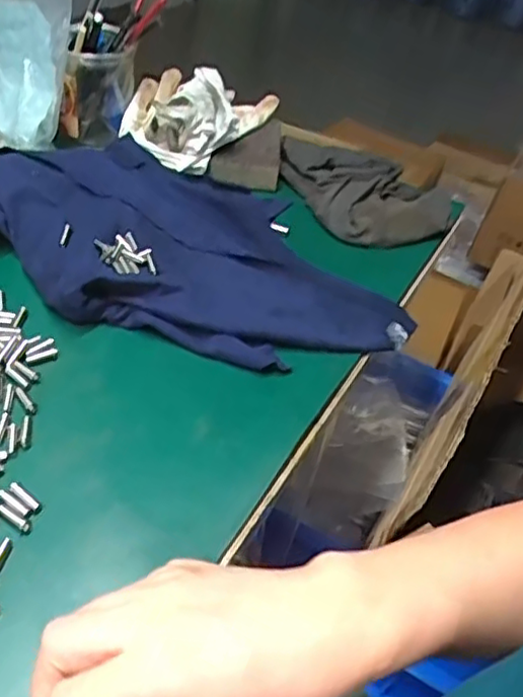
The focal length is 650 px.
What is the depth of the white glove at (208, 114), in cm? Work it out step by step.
Edges: (144, 77), (251, 131)
Physical span ≈ 11.6 cm
Span in the image = √((251 − 144)² + (131 − 77)²) = 120 px
Depth = focal length × physical span / span in the image = 650 × 11.6 / 120 = 62.8 cm
